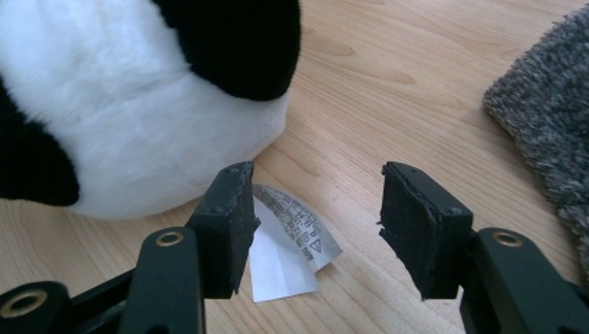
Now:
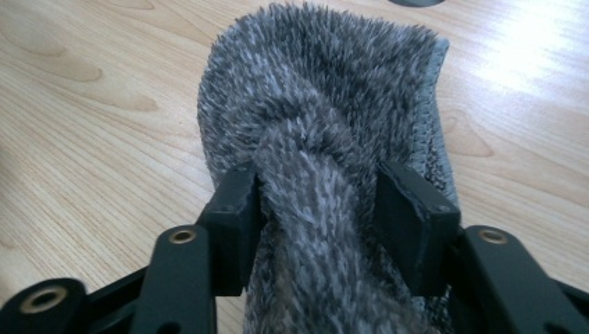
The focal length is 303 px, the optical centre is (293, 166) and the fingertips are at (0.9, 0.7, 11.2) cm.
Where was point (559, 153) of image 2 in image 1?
out of view
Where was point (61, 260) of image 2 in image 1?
[365, 189]
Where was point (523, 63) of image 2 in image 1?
out of view
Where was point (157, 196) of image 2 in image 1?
[439, 150]
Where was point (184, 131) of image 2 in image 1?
[447, 102]
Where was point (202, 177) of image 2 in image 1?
[477, 140]
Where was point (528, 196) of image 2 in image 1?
out of view
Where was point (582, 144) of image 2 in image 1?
out of view
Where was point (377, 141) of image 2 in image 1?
out of view
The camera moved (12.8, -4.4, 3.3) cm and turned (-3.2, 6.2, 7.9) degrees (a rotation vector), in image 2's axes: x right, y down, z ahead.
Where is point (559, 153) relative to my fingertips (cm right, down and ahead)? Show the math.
Same point in image 1: out of view, so can't triangulate
Depth by eye ≈ 13.5 cm
Right of the camera = (x - centre x) × depth / focal length = (559 - 293) × 13.5 / 303 = 11.9 cm
Down from the camera = (y - centre y) × depth / focal length = (153 - 166) × 13.5 / 303 = -0.6 cm
From the fingertips = (right, down, depth) - fingertips = (11.9, -0.6, 13.5) - (0.9, 0.7, 11.2) = (11.0, -1.3, 2.3) cm
Would the fingertips close on that exact spot? no
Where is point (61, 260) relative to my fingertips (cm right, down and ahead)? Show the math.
Same point in image 1: (365, 189)
Lens distortion: small
Corrected for the turn = (365, 189) rotated by (3.2, -6.2, -7.9) degrees = (332, 164)
Parallax in x = 332 - 61 = 271 px
Pixels from centre = 332 - 293 = 39 px
Depth = (focal length × move right - pixels from centre × move ahead) / parallax = (303 × 12.8 - 39 × 3.3) / 271 = (3878.4 - 128.7) / 271 = 3749.7 / 271 = 13.8 cm
Right of the camera = (x - centre x) × depth / focal length = (61 - 293) × 13.8 / 303 = -10.6 cm
Down from the camera = (y - centre y) × depth / focal length = (260 - 166) × 13.8 / 303 = 4.3 cm
From the fingertips = (right, down, depth) - fingertips = (-10.6, 4.3, 13.8) - (0.9, 0.7, 11.2) = (-11.5, 3.6, 2.6) cm
Would the fingertips close on that exact spot? no
